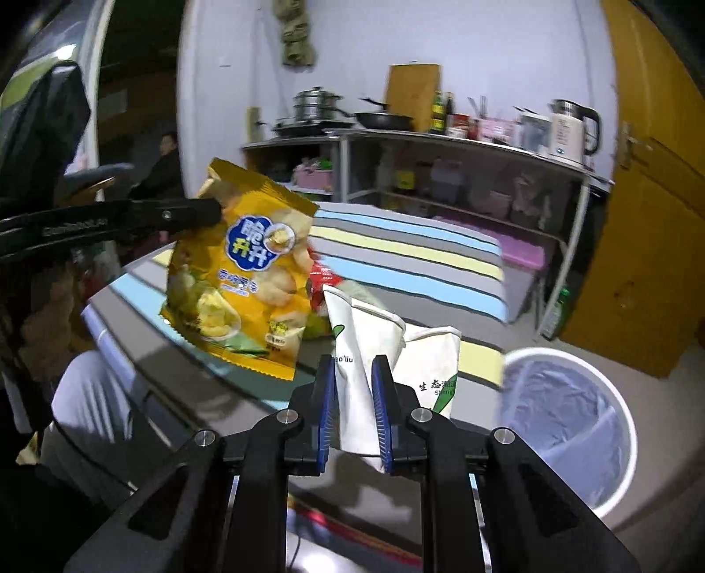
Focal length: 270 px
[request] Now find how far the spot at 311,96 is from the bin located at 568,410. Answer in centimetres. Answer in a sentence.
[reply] The segment joining the bin located at 568,410 and the spot at 311,96 has a length of 158.3 centimetres.
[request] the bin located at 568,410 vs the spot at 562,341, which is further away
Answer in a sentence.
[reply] Comparing the bin located at 568,410 with the spot at 562,341, the object at greater depth is the spot at 562,341.
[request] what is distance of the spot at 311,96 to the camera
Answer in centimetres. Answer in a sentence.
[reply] From the viewpoint of this photo, the spot at 311,96 is 113.8 centimetres away.
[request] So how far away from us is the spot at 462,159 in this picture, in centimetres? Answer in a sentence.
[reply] Looking through the camera, the spot at 462,159 is about 114.1 centimetres away.
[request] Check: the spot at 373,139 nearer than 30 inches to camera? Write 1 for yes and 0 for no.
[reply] 0
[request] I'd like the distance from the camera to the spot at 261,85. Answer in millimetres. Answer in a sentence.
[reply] The spot at 261,85 has a depth from the camera of 1247 millimetres.
